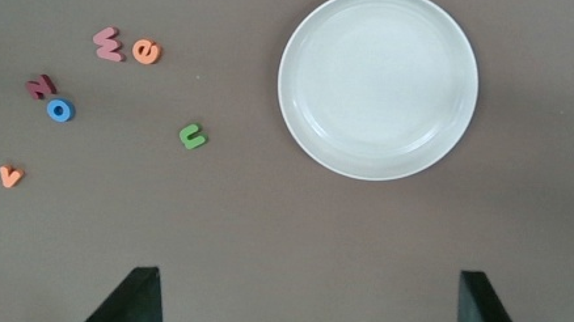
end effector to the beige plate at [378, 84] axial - 36.6 cm
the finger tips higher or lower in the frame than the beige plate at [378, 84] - lower
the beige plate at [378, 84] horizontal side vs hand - right
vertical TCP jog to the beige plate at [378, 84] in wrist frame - up by 3.1 cm
